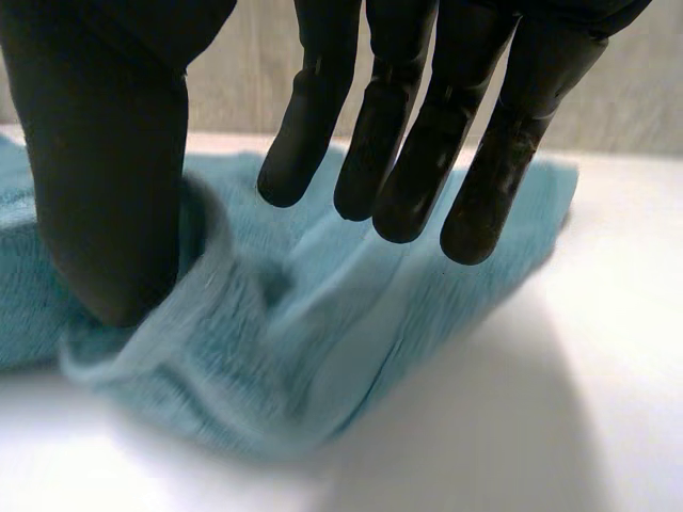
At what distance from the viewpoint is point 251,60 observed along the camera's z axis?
0.67 m

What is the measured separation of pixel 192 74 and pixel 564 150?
0.60 m

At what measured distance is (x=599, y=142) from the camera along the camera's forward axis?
60.3cm

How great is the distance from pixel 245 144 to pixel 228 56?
0.15 m

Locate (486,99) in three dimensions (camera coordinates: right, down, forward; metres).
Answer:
(0.217, -0.224, 0.613)

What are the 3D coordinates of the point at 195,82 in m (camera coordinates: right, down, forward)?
(-0.241, -0.289, 0.710)

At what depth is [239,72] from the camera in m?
0.69

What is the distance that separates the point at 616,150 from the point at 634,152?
24 millimetres

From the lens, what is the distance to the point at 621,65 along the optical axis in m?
0.56

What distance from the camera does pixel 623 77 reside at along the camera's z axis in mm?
565

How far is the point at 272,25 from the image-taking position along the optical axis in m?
0.64

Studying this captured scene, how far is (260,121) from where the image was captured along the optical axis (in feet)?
2.33

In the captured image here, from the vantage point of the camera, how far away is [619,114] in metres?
0.58
